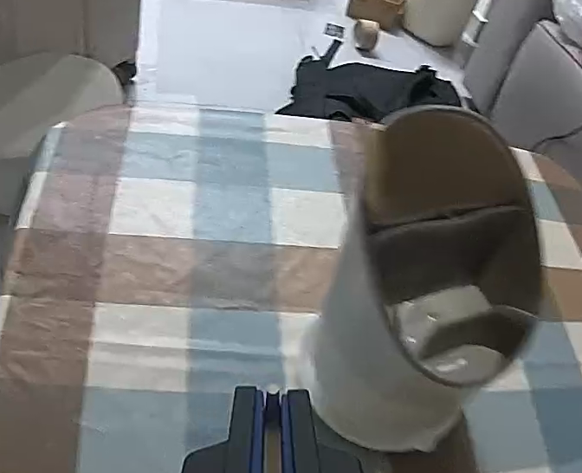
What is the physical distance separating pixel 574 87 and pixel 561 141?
11.0 centimetres

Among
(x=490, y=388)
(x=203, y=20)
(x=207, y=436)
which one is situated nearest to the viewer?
(x=207, y=436)

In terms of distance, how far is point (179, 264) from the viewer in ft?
1.237

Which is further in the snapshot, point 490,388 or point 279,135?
point 279,135

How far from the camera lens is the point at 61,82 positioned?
76.1cm

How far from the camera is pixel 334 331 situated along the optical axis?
272mm

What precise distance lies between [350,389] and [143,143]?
0.292m

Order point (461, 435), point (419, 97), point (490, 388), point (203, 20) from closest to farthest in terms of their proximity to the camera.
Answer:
point (461, 435)
point (490, 388)
point (419, 97)
point (203, 20)

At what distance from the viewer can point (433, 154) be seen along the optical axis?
0.835ft

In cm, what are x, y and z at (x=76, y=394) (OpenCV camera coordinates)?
(-12.9, 9.4, 29.5)

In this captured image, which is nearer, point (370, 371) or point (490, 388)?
point (370, 371)

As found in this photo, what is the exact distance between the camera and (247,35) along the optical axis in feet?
4.419

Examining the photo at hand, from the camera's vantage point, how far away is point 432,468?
31.1 centimetres

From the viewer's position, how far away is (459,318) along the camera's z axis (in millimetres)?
252

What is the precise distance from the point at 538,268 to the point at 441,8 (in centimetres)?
139.2

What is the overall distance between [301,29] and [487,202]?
50.94 inches

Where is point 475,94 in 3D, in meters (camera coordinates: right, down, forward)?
(0.460, -0.358, 1.252)

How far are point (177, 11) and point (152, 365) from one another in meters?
1.290

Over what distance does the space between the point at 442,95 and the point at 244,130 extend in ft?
2.426

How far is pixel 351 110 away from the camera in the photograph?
1046 mm

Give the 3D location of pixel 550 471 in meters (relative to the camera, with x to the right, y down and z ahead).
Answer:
(0.188, 0.164, 0.323)

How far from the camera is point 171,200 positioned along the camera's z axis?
0.416 metres

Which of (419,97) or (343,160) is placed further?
(419,97)
